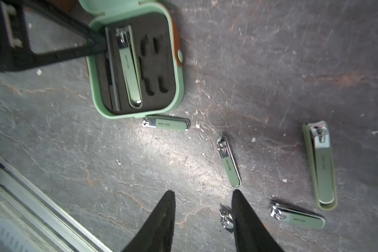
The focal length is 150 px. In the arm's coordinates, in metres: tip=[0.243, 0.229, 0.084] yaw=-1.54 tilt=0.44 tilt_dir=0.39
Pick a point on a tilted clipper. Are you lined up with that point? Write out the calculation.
Tilted clipper: pixel (228, 162)
Where the gripper would land: (215, 162)
Offset right in the picture ~ 0.015 m
Offset up in the picture ~ 0.001 m
Picture right, in the arm's axes = (cos(yaw), sin(yaw)) = (cos(-1.54), sin(-1.54)) = (0.031, -1.000)
Picture up, in the arm's axes = (-sin(yaw), cos(yaw)) = (1.000, 0.031)
Move = offset right * picture right + offset up * picture up = 0.015 * (0.031, -1.000) + 0.001 * (1.000, 0.031) = (0.001, -0.015) m
Target = tip + move = (0.243, 0.229) + (0.001, -0.015) = (0.244, 0.214) m
Distance to move = sqrt(0.001**2 + (-0.015)**2) = 0.015 m
Lined up (within 0.02 m)? 0.015 < 0.02, so yes
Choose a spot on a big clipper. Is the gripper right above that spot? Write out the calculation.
Big clipper: pixel (321, 165)
Where the gripper would land: (215, 162)
Offset right in the picture ~ 0.107 m
Offset up in the picture ~ 0.007 m, ignoring height (the point only appears below the landing spot because of the viewpoint)
Picture right, in the arm's axes = (cos(yaw), sin(yaw)) = (cos(-1.54), sin(-1.54)) = (0.031, -1.000)
Picture up, in the arm's axes = (-sin(yaw), cos(yaw)) = (1.000, 0.031)
Move = offset right * picture right + offset up * picture up = 0.107 * (0.031, -1.000) + 0.007 * (1.000, 0.031) = (0.010, -0.107) m
Target = tip + move = (0.243, 0.229) + (0.010, -0.107) = (0.253, 0.122) m
Distance to move = sqrt(0.010**2 + (-0.107)**2) = 0.107 m
Lined up (within 0.02 m)? 0.107 >= 0.02, so no
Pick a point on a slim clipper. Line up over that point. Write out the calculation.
Slim clipper: pixel (166, 124)
Where the gripper would land: (215, 162)
Offset right in the picture ~ -0.061 m
Offset up in the picture ~ 0.041 m
Picture right, in the arm's axes = (cos(yaw), sin(yaw)) = (cos(-1.54), sin(-1.54)) = (0.031, -1.000)
Picture up, in the arm's axes = (-sin(yaw), cos(yaw)) = (1.000, 0.031)
Move = offset right * picture right + offset up * picture up = -0.061 * (0.031, -1.000) + 0.041 * (1.000, 0.031) = (0.039, 0.062) m
Target = tip + move = (0.243, 0.229) + (0.039, 0.062) = (0.282, 0.291) m
Distance to move = sqrt(0.039**2 + 0.062**2) = 0.073 m
Lined up already (within 0.02 m)? 0.073 >= 0.02, so no
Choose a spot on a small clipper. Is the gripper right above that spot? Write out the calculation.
Small clipper: pixel (226, 219)
Where the gripper would land: (215, 162)
Offset right in the picture ~ 0.013 m
Offset up in the picture ~ -0.063 m
Picture right, in the arm's axes = (cos(yaw), sin(yaw)) = (cos(-1.54), sin(-1.54)) = (0.031, -1.000)
Picture up, in the arm's axes = (-sin(yaw), cos(yaw)) = (1.000, 0.031)
Move = offset right * picture right + offset up * picture up = 0.013 * (0.031, -1.000) + (-0.063) * (1.000, 0.031) = (-0.063, -0.015) m
Target = tip + move = (0.243, 0.229) + (-0.063, -0.015) = (0.180, 0.214) m
Distance to move = sqrt((-0.063)**2 + (-0.015)**2) = 0.065 m
Lined up (within 0.02 m)? 0.065 >= 0.02, so no
